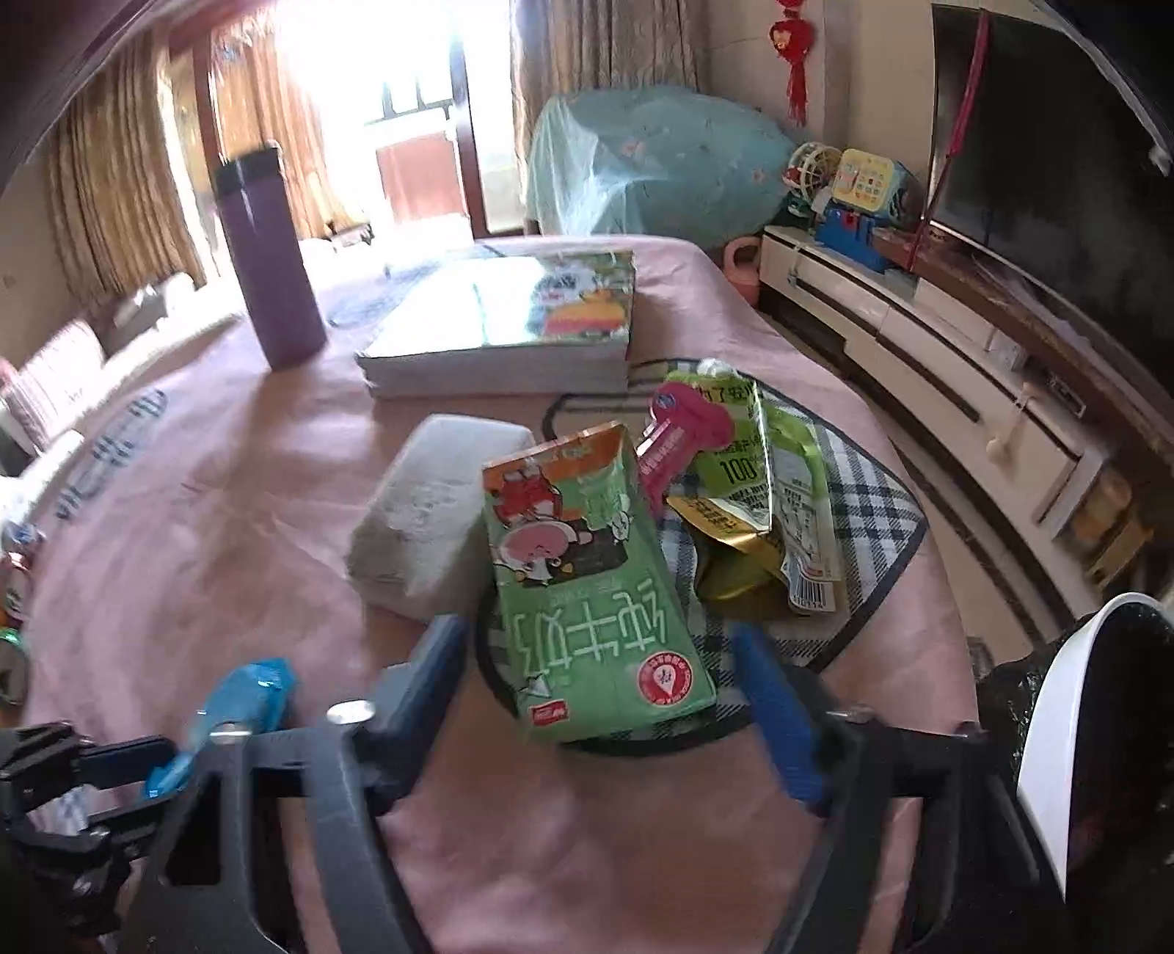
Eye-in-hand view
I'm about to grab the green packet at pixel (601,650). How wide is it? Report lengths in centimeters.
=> Approx. 4.4 cm.
